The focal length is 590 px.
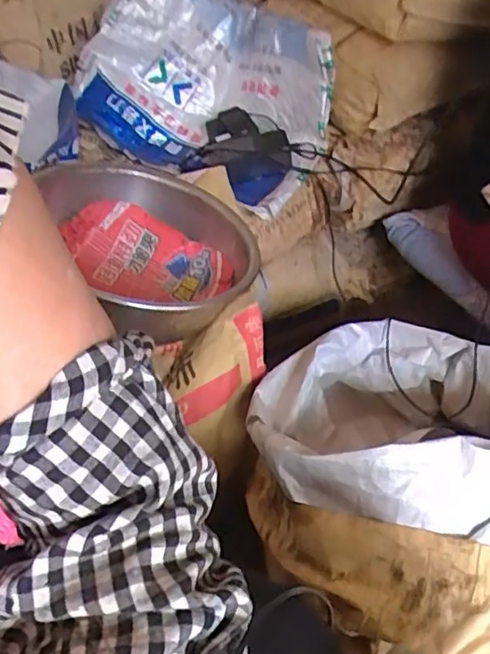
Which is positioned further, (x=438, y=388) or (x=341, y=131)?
(x=341, y=131)

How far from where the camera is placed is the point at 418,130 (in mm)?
998

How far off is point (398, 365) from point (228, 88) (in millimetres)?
616

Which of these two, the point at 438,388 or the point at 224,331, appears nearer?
the point at 224,331

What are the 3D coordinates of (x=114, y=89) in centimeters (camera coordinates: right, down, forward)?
(-22.0, -40.0, 98.8)

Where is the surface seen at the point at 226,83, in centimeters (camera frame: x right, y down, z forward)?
(-3.4, -45.0, 108.2)

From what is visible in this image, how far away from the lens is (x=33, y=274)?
24.7 centimetres

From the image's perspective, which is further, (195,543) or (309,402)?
(309,402)

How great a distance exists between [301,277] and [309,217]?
11.3 centimetres

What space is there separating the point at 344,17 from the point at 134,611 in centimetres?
98.8

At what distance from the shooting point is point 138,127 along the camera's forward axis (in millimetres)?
1019

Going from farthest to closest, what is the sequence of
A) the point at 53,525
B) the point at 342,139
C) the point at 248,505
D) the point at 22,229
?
the point at 342,139
the point at 248,505
the point at 53,525
the point at 22,229

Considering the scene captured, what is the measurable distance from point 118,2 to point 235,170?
0.331 m

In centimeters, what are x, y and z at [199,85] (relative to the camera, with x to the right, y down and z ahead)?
(-8.1, -43.0, 104.4)

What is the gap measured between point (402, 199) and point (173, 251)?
434mm

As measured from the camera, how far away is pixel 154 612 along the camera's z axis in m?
0.276

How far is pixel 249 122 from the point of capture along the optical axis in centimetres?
100.0

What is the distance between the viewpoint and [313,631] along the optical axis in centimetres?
33.9

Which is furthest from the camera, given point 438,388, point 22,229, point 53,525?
point 438,388

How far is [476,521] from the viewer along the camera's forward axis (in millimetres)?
552

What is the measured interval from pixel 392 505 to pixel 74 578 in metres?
0.345

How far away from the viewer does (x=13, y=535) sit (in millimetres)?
298

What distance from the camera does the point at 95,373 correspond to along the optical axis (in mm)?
274
